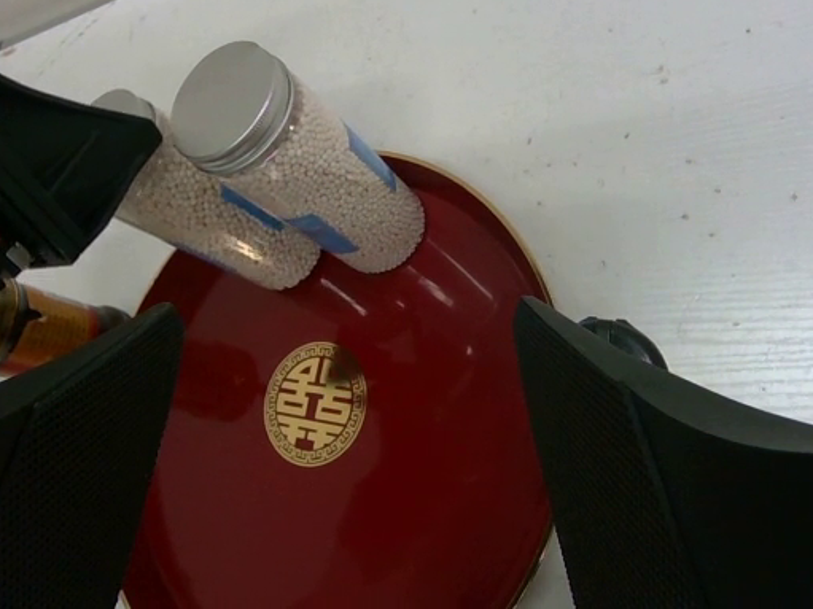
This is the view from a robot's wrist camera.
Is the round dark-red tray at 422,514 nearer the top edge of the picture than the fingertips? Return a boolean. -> False.
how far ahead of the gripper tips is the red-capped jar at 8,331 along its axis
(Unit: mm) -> Close to 111 millimeters.
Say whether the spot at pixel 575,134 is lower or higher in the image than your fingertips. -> The spot at pixel 575,134 is higher in the image.
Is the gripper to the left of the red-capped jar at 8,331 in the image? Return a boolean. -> False
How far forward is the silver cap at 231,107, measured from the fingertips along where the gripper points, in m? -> The silver cap at 231,107: 0.124 meters.
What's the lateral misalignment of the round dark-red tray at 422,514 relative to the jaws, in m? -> 0.032 meters right, roughly.
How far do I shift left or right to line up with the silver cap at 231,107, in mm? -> 50 millimeters left.
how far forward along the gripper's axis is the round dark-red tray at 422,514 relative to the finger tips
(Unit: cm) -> 1.1 centimeters more.
